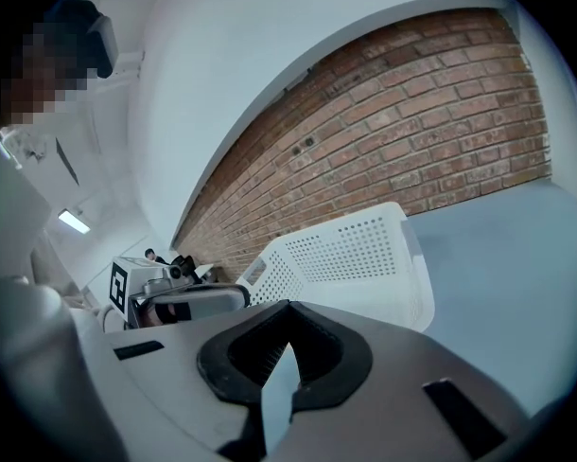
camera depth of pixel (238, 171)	79.3cm
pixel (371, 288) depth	35.1cm
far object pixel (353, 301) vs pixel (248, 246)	Pixel (248, 246)
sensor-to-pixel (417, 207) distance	45.2cm
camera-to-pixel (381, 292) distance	32.7cm
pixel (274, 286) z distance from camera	39.5cm
